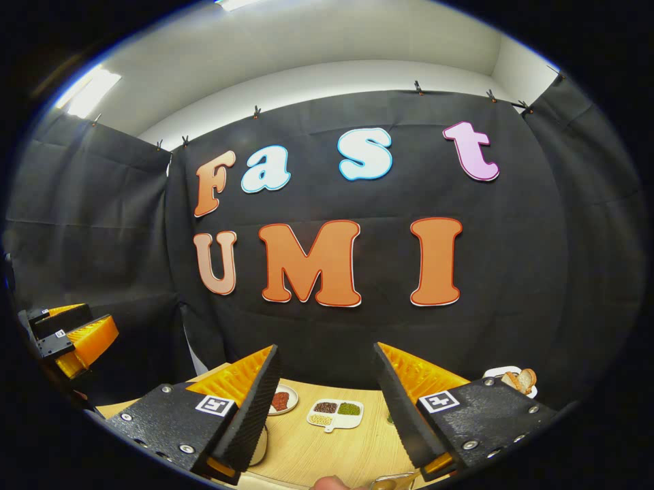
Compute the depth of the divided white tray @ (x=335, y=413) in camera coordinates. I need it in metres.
Roughly 0.453 m
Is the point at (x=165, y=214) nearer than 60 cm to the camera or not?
No
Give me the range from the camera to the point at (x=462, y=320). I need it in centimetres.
Roughly 53.3 cm
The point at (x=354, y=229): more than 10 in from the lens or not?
Yes
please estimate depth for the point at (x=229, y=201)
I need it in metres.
Roughly 0.801 m
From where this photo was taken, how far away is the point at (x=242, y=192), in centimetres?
Roughly 78.3 cm
